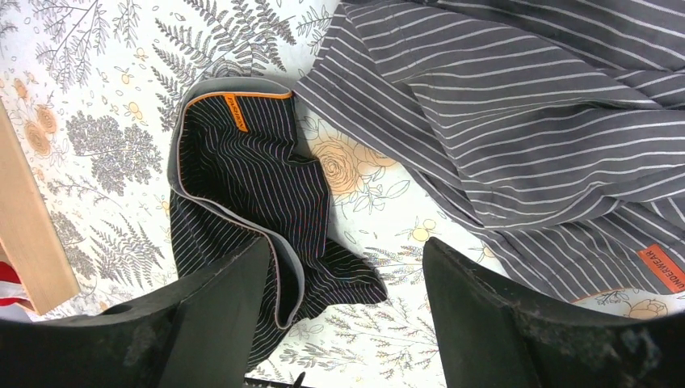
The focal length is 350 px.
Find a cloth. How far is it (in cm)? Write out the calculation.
Pixel: (248, 189)
Endpoints: (189, 90), (300, 319)
Apparent size = √((300 − 189)² + (319 − 90)²) = 254 px
Real size ≈ 21.2 cm
Distance from the camera = focal length × real size / apparent size = 350 × 21.2 / 254 = 29.2 cm
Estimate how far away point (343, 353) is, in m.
0.332
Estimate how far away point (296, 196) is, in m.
0.262
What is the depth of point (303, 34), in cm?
21.9
